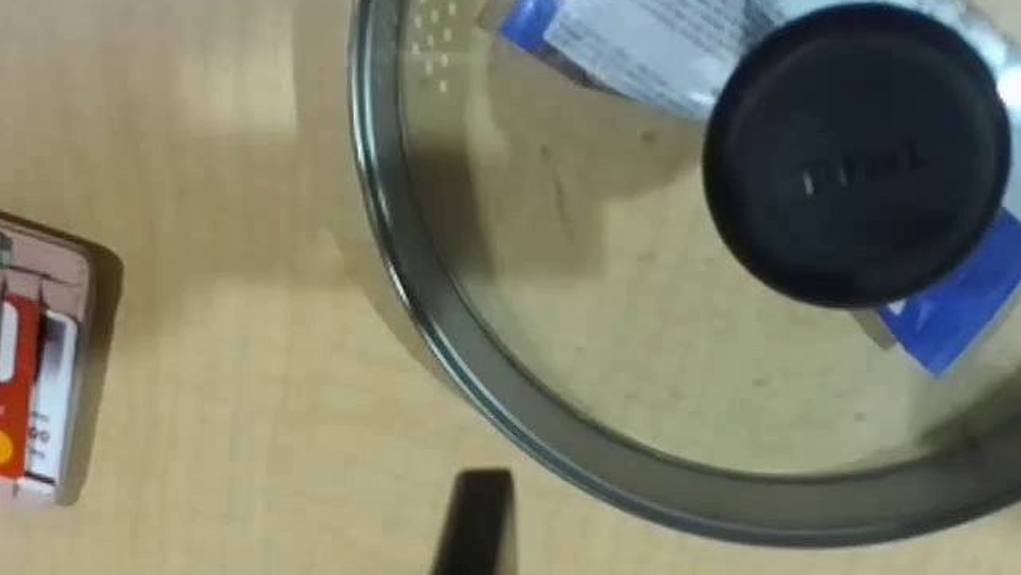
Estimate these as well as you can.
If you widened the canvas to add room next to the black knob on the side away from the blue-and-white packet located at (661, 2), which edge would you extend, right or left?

right

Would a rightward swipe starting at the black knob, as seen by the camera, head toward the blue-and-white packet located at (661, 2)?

no

